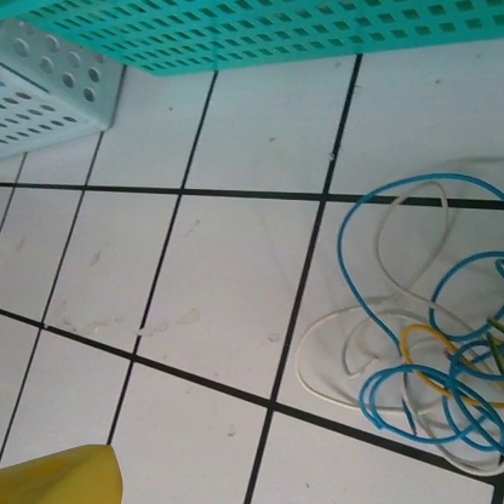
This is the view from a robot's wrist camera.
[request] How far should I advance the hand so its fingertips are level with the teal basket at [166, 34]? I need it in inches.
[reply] Around 8.1in forward.
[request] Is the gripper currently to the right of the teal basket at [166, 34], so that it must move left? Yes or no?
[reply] Yes
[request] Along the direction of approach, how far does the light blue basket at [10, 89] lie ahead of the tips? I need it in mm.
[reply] About 241mm, forward only.
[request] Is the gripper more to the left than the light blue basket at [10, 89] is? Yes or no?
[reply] No
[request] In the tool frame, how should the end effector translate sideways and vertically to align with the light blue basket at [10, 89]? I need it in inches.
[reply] Move 7.2in left and 2.1in up.
